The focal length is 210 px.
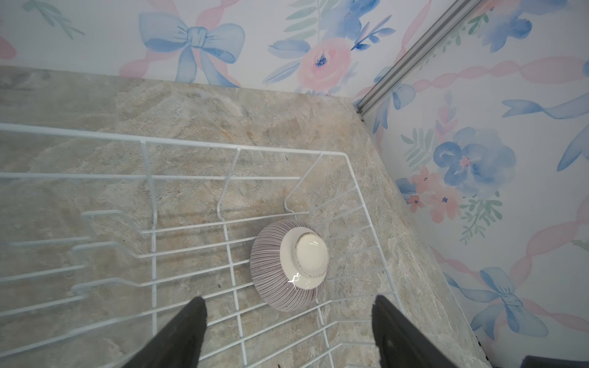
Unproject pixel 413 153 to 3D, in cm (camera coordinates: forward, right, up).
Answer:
(58.0, 35.0, 9.3)

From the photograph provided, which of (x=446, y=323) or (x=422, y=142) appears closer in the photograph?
(x=446, y=323)

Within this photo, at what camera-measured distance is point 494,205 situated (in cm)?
46.4

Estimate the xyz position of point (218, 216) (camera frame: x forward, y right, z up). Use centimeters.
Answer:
(28.9, -10.0, -3.6)

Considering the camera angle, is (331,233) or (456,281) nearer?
(331,233)

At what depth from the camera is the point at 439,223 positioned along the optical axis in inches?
21.95

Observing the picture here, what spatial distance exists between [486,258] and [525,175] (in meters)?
0.19

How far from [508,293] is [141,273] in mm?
716

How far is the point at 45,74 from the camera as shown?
256 millimetres

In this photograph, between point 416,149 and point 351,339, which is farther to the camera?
point 416,149

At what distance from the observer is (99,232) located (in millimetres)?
223

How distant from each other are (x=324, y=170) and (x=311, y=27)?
0.805ft

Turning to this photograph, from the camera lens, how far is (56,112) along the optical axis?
0.808 feet

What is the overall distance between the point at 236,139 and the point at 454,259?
2.013 ft

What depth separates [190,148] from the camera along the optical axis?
0.31m

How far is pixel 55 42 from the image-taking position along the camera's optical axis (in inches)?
9.61

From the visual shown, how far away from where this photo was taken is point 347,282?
355 mm

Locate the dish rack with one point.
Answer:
[238,148]
